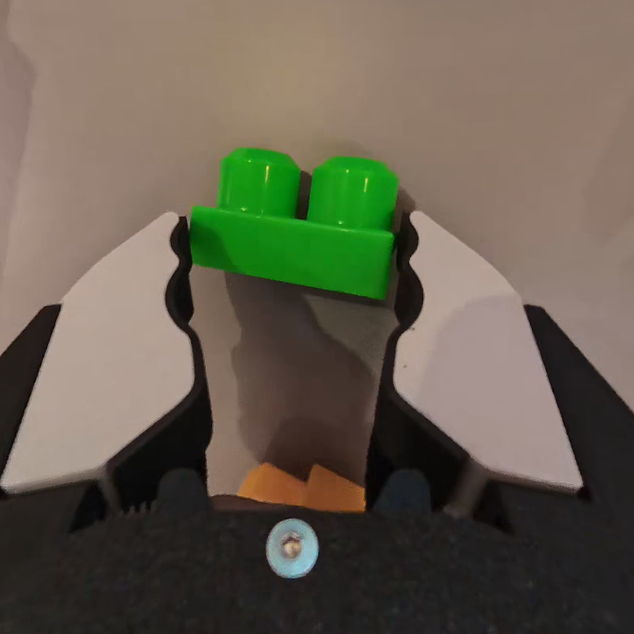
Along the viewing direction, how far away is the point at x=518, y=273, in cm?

I'd estimate 14.7 cm.

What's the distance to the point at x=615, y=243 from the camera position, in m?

0.140 m, roughly.

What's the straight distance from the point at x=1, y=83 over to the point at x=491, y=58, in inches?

About 7.7 in.

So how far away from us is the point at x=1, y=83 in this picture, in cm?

The depth is 16.5 cm.

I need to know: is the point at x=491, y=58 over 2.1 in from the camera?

yes

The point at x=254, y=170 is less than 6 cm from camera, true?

no

